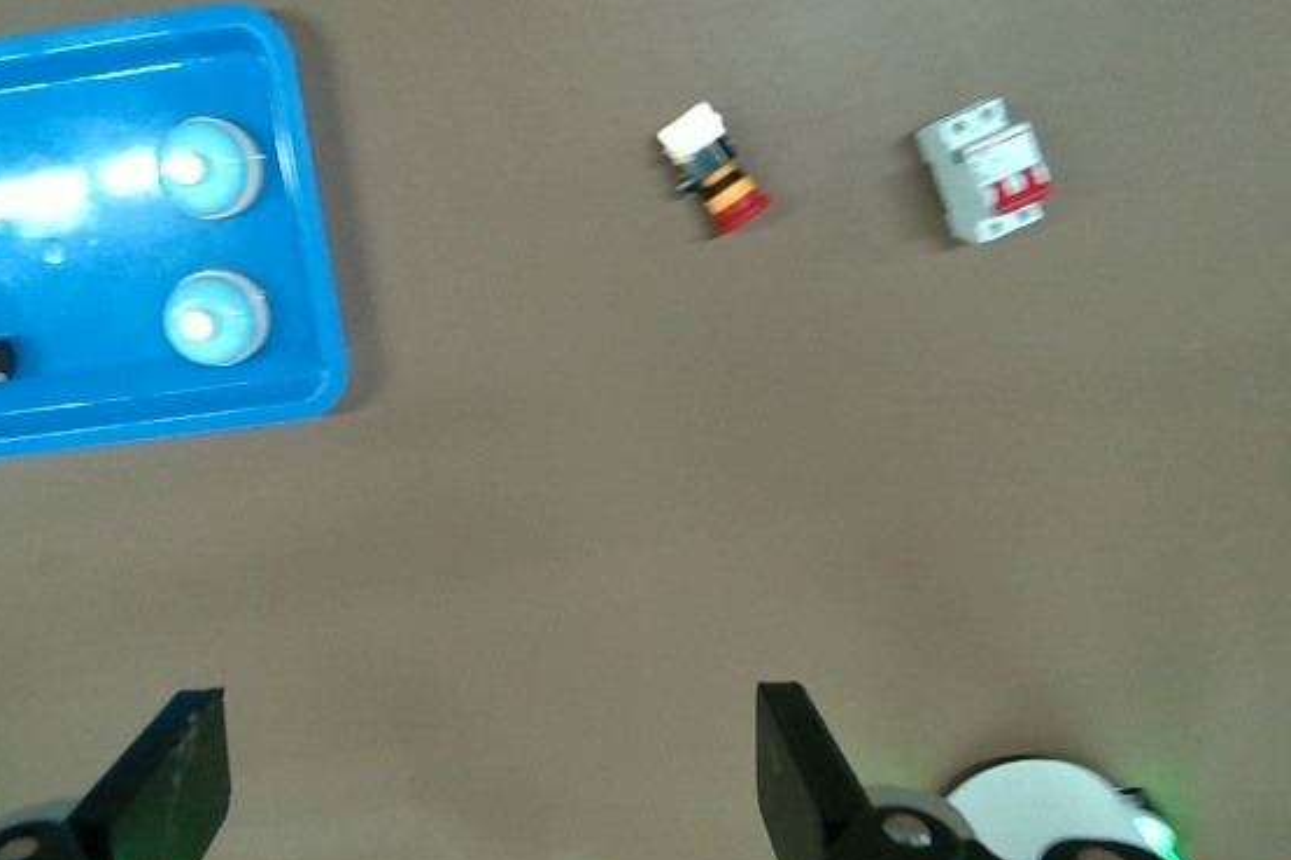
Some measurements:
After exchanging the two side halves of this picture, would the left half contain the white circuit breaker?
yes
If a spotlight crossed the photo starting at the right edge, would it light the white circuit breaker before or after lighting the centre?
before
